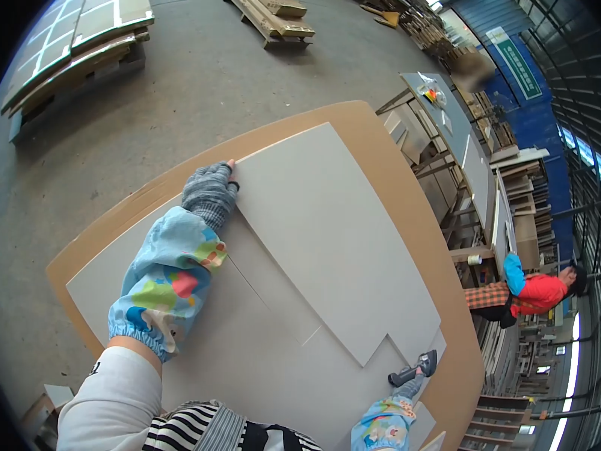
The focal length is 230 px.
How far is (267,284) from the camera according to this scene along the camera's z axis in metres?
0.418

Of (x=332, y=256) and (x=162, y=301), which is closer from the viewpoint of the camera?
(x=162, y=301)

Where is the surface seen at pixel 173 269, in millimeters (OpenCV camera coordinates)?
(-174, 58, 275)

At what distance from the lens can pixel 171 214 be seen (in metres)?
0.297

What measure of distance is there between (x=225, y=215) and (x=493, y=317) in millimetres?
1844

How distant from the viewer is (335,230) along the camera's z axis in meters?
0.490

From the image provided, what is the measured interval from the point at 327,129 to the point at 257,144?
18.9 centimetres

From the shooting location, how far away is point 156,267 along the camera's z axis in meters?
0.266

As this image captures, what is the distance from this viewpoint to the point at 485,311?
120.7cm

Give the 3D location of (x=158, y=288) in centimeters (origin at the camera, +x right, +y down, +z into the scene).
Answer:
(-18.0, 7.6, 24.1)

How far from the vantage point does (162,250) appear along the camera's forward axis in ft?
0.845

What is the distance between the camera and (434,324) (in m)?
0.627

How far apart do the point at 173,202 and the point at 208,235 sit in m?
0.124

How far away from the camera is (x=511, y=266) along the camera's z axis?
981 millimetres

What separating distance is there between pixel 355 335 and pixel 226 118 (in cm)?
145.1

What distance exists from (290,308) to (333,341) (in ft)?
0.401

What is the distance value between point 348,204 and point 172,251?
38.8cm

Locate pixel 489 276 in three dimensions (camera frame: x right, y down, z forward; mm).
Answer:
(1971, 521, 1757)

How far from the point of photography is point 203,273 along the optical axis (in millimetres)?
300
